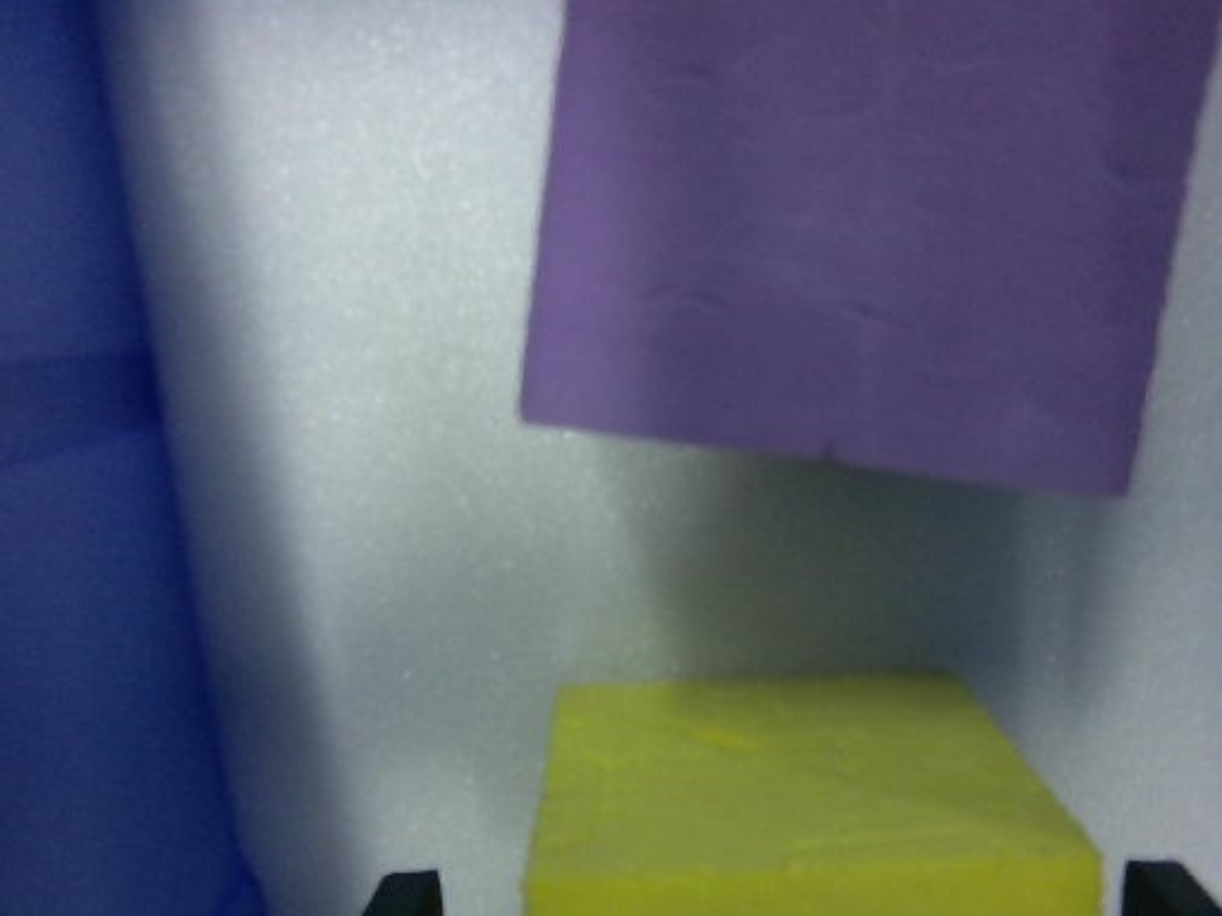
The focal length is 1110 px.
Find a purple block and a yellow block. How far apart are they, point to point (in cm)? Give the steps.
Purple block: pixel (876, 187), depth: about 10.2 cm
Yellow block: pixel (807, 876), depth: about 11.7 cm
Offset in the image plane: about 6.9 cm
Depth offset = 11.7 - 10.2 = 1.5 cm
Distance = sqrt(offset in the image plane^2 + depth offset^2) = sqrt(6.9^2 + 1.5^2) = 7.1 cm
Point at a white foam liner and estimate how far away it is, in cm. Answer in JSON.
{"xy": [347, 520], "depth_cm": 16.4}
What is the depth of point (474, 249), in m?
0.159
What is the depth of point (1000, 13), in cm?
10.0
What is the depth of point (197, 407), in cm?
16.0
